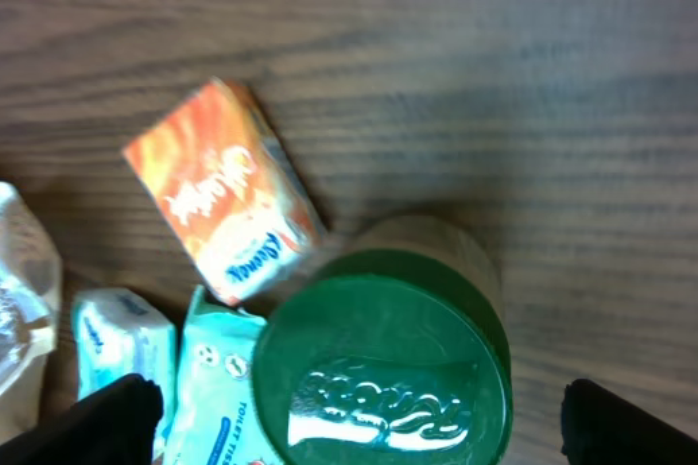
- distance from fingertips to the orange packet (centimetres)? Answer in JSON.
- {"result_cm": 11.1}
